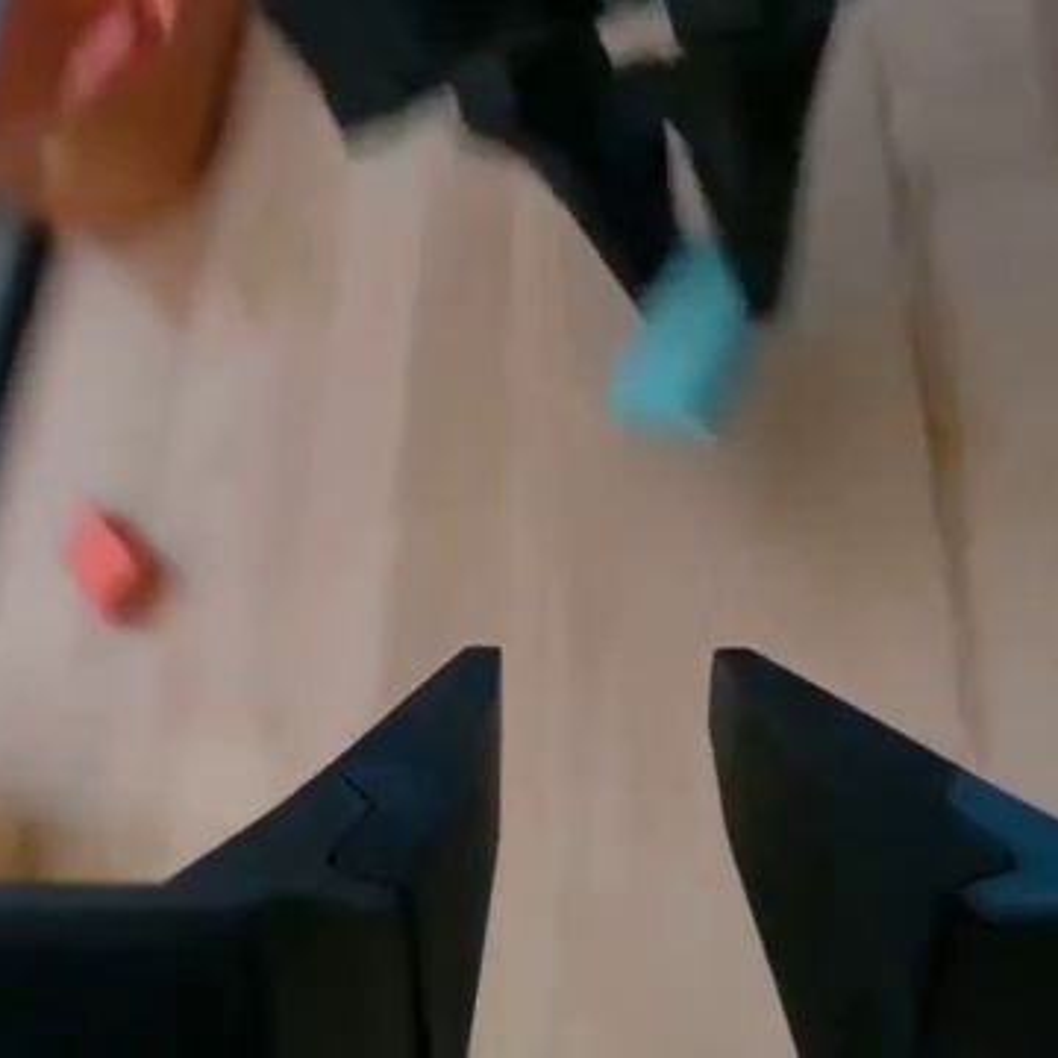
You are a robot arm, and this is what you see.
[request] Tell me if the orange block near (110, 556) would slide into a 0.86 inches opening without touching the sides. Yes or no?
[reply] no
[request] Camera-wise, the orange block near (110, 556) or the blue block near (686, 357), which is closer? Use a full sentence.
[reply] Comparing the orange block near (110, 556) with the blue block near (686, 357), the nearer to the camera is the blue block.
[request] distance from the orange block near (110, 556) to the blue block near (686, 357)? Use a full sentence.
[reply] From the orange block near (110, 556) to the blue block near (686, 357) it is 0.285 metres.
